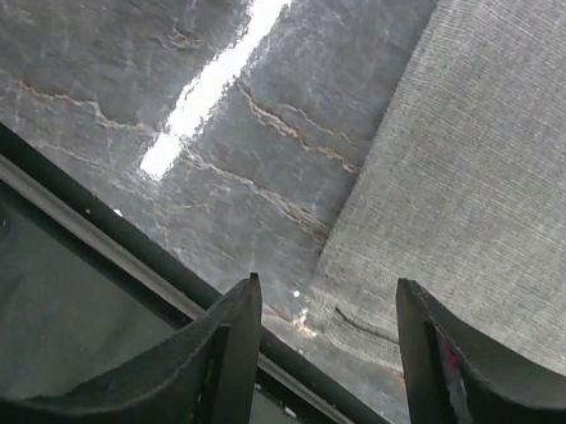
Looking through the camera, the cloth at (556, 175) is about 16.4 centimeters away.
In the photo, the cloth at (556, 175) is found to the right of the gripper.
